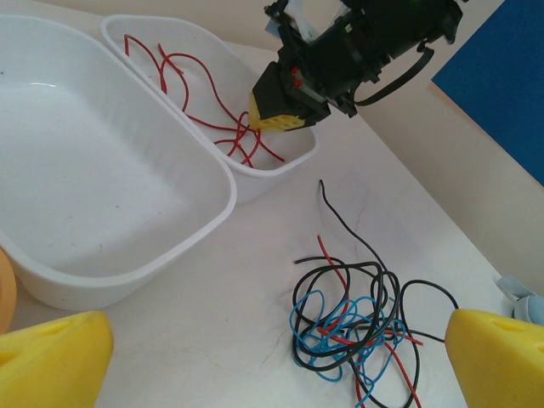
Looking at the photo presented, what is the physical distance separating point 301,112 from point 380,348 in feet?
0.796

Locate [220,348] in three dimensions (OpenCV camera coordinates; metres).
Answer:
(-0.039, 0.109, 0.250)

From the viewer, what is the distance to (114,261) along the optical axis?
9.80 inches

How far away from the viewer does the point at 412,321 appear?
37.5cm

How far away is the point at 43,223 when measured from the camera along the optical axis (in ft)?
0.788

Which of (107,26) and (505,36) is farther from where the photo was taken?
(505,36)

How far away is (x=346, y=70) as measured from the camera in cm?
28.1

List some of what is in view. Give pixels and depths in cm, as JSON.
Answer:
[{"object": "small white tray", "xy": [293, 166], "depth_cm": 33.5}]

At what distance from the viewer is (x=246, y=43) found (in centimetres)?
64.4

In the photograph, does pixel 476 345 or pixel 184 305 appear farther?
pixel 184 305

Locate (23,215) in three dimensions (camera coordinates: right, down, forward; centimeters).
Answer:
(-17.9, 0.9, 23.7)

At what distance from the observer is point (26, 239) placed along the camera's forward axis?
0.750 feet

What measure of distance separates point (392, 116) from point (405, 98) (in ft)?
0.149

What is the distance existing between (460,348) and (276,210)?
29.7 cm

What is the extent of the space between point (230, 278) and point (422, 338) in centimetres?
23.0

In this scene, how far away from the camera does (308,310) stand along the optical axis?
0.312m

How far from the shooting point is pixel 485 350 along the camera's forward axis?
77 mm
